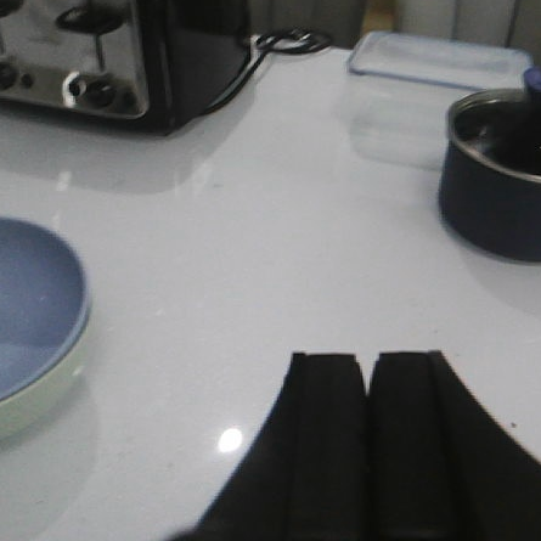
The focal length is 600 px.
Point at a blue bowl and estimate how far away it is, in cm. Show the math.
Position in the image: (28, 280)
Opposite edges: (30, 224), (30, 422)
Span in pixels = 422 - 224 = 198 px
Physical span: about 12.7 cm
Depth = focal length * physical span / span in pixels = 600 * 12.7 / 198 = 38.5 cm
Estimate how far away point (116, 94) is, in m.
0.620
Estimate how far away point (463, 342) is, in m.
0.453
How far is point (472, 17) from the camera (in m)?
1.320
